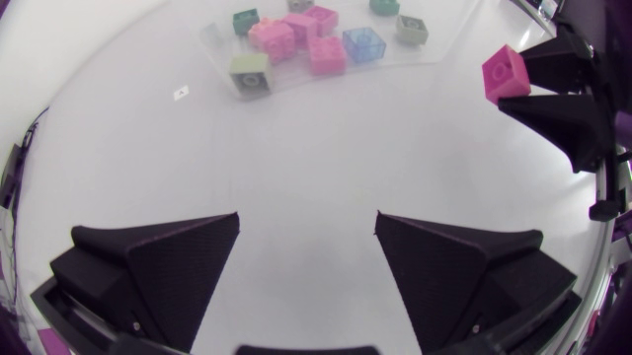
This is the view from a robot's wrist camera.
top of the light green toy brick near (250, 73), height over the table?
approximately 3.6 centimetres

